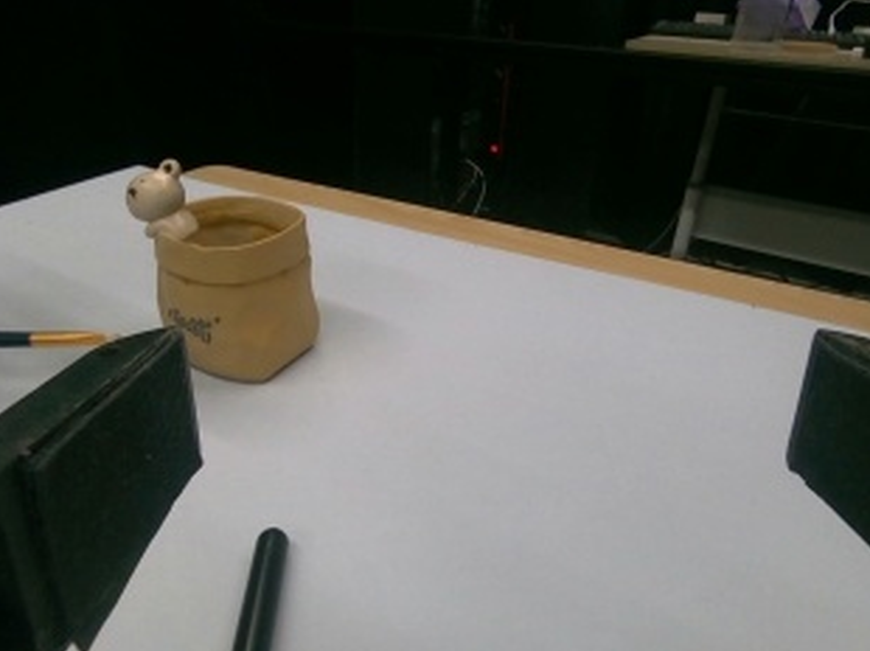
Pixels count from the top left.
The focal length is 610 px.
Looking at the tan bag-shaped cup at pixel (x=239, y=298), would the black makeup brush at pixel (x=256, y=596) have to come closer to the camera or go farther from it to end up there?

Farther

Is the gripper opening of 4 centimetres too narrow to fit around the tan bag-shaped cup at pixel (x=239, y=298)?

Yes

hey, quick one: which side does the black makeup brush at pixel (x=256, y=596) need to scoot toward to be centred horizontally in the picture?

Right

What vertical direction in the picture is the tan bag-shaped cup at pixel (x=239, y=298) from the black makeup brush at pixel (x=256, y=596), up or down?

Up

